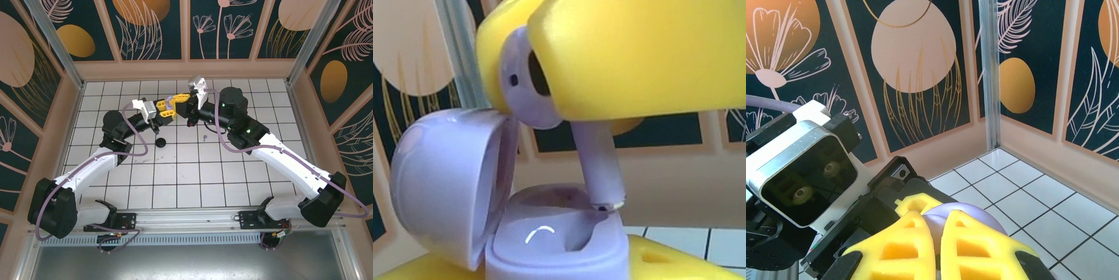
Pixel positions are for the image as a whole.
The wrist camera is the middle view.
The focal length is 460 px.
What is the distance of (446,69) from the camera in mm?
830

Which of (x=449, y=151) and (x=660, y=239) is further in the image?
(x=660, y=239)

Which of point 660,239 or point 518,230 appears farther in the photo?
point 660,239

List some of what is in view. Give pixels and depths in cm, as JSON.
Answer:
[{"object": "lilac earbud", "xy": [525, 79], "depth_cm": 6.5}]

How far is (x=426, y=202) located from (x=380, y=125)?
0.676 metres

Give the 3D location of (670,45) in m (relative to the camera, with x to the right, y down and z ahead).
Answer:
(0.015, -0.013, 0.059)

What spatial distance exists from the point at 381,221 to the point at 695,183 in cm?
50.6

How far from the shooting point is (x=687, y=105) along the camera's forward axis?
0.203ft

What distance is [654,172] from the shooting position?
2.647ft

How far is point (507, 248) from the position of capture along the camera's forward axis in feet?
0.208

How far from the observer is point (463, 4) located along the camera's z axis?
0.816 m

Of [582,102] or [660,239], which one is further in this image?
[660,239]

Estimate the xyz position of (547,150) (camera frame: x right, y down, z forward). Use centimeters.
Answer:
(-2.2, 2.0, 88.1)

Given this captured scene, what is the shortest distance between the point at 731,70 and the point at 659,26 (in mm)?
11

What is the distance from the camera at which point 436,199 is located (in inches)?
2.45

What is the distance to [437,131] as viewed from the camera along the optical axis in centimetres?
6.7

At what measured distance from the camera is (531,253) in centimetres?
6.2
